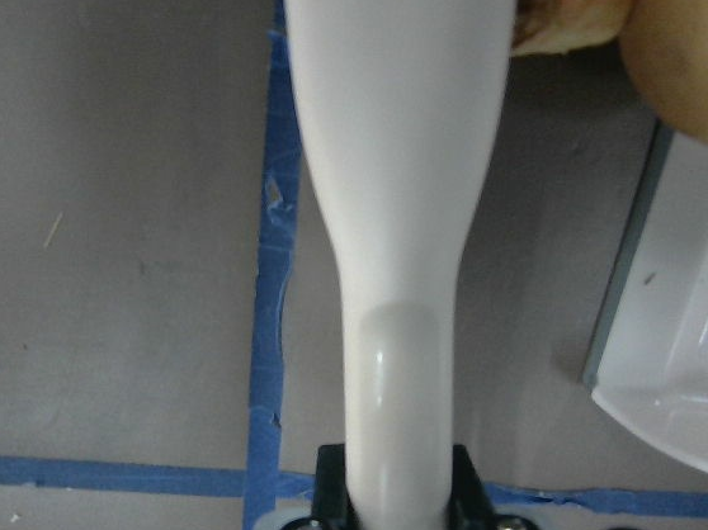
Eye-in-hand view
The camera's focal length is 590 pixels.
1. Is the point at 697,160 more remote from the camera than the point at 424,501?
yes
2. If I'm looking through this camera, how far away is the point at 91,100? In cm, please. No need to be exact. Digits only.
15
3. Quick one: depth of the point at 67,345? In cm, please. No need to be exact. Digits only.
17
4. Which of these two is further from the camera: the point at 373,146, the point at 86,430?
point at 86,430
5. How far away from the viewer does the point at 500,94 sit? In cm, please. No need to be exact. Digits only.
11
